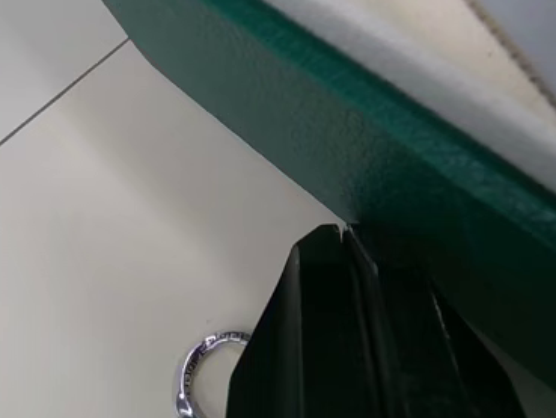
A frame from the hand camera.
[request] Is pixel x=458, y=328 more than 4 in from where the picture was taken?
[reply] No
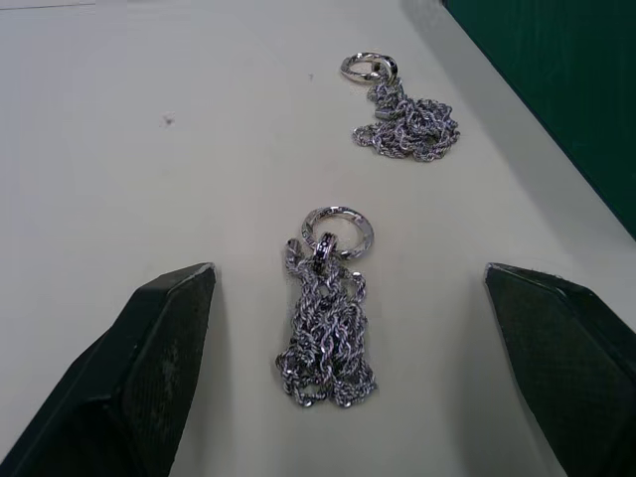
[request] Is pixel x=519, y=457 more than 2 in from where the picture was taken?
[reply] Yes
